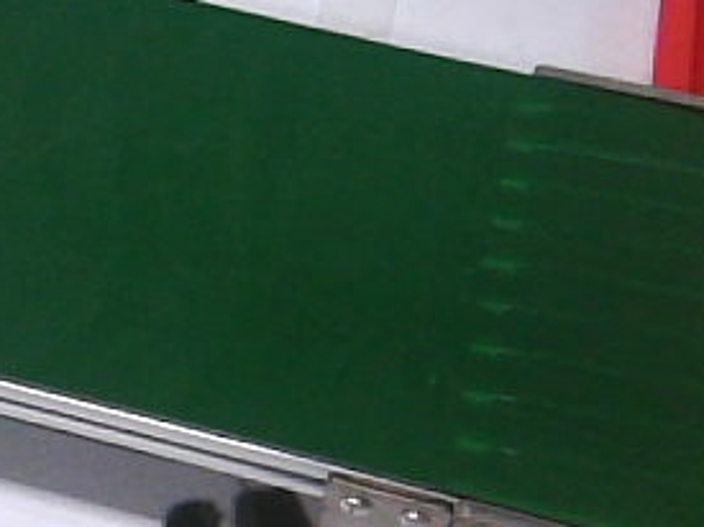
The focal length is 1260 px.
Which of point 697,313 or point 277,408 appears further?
point 697,313

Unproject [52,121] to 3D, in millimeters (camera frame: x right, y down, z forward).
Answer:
(-91, -43, 376)

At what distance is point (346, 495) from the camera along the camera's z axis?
333 millimetres

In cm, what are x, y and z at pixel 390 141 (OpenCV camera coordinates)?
(1.2, -3.7, 38.7)

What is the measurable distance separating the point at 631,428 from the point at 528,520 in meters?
0.04

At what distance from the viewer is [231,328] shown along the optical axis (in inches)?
13.61

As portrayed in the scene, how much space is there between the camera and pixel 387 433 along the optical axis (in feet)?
1.10

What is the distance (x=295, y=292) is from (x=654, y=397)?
10.0 centimetres

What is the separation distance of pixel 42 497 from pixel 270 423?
97 mm

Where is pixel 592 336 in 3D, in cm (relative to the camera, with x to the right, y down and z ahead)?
(6.6, 2.0, 35.9)

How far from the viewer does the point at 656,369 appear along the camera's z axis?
35.5 centimetres

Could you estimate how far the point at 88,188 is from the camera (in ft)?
1.20

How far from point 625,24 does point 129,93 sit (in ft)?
0.75

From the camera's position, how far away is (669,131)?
400mm

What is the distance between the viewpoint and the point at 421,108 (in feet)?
1.30

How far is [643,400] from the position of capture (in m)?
0.35

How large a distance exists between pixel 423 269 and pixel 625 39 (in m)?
0.20

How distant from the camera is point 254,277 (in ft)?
1.17

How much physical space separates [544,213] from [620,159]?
3.3 cm
